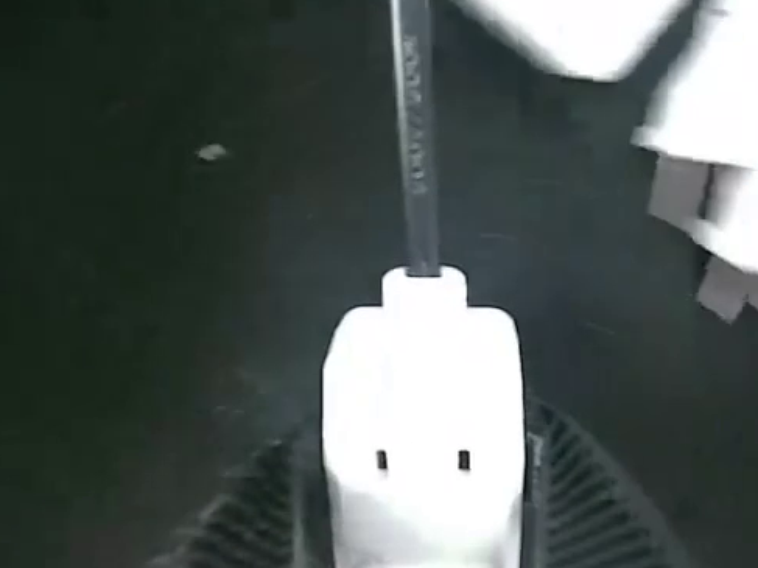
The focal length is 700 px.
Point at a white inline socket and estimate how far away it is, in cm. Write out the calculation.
Position in the image: (422, 368)
Edge pixels: (330, 492), (522, 492)
Size in pixels = 522 − 330 = 192 px
Actual size ≈ 3.0 cm
Depth = focal length × actual size ÷ size in pixels = 700 × 3.0 ÷ 192 = 10.9 cm
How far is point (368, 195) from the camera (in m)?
0.15
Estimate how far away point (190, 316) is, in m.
0.16
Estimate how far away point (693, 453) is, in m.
0.18
